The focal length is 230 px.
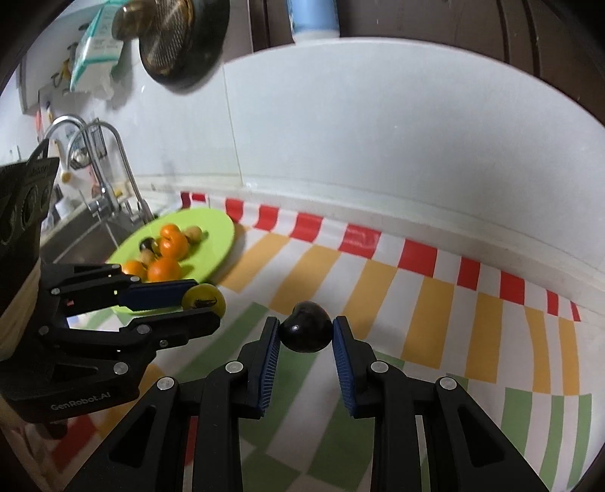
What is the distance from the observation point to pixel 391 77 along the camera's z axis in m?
0.167

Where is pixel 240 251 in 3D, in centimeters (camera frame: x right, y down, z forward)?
(-8.3, -1.2, 28.9)

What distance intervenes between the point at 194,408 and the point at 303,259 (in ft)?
0.708

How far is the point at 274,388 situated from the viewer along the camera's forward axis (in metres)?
0.158

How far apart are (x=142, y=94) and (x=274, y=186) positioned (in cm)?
38.5

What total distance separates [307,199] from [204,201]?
205 mm

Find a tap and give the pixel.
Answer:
(97, 169)

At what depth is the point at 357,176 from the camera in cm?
25.9

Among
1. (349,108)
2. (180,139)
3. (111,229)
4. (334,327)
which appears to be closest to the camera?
(334,327)

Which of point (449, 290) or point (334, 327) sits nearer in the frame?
point (334, 327)

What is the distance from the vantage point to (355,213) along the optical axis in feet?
0.900

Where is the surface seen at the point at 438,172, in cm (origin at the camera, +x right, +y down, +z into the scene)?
(14.2, -9.5, 20.7)

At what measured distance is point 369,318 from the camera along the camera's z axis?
202mm

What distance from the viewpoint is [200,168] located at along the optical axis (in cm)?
37.0

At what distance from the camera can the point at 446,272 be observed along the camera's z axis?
0.228m

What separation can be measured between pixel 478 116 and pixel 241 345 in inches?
12.33

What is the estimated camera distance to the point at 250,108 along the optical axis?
256 mm

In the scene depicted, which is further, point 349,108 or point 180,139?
point 180,139
